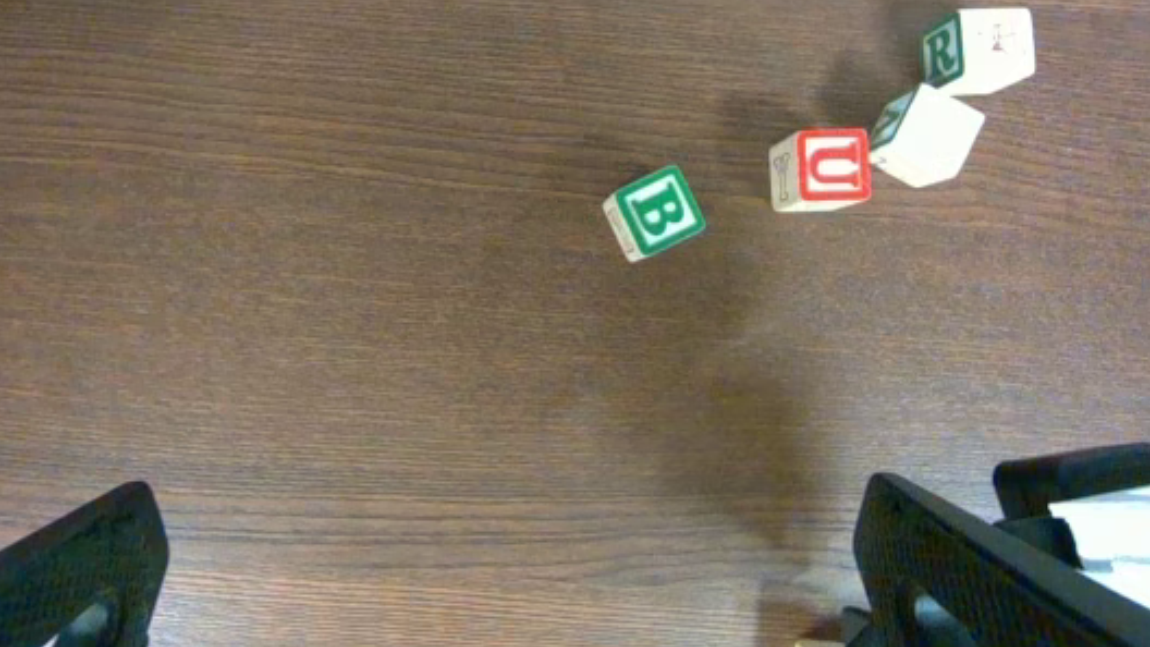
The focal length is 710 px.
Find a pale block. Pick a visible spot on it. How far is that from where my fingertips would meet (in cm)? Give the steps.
Where the fingertips would meet: pixel (508, 517), depth ≈ 9.5 cm
Pale block: pixel (928, 127), depth ≈ 29.6 cm
Forward = object depth - fingertip depth = 29.6 - 9.5 = 20.1 cm
Right of the fingertips ≈ 17.6 cm
Down from the fingertips ≈ -9.3 cm
Total distance = sqrt(forward^2 + right^2 + down^2) = sqrt(20.1^2 + 17.6^2 + (-9.3)^2) = 28.3 cm
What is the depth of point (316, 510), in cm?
31.0
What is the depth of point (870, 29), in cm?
33.2
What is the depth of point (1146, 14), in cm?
33.5
